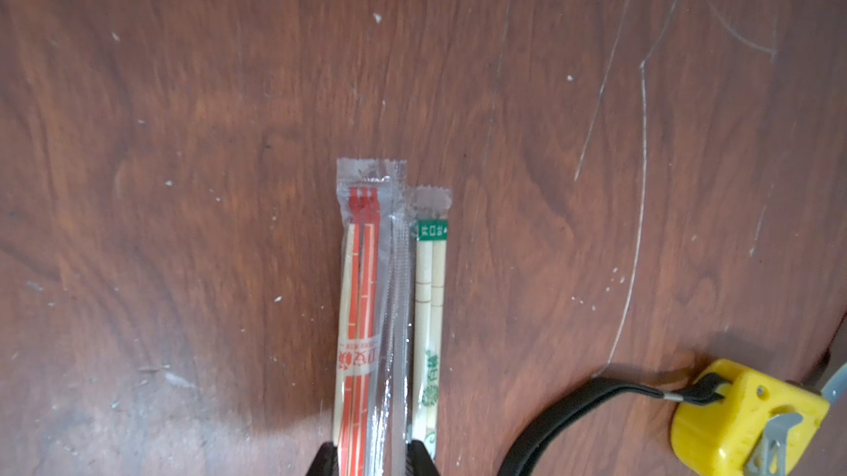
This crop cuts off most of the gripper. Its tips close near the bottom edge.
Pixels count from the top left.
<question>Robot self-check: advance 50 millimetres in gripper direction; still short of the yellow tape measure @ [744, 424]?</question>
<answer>No</answer>
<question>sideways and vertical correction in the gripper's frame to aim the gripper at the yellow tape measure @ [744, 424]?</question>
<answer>Right: 155 millimetres and down: 24 millimetres</answer>
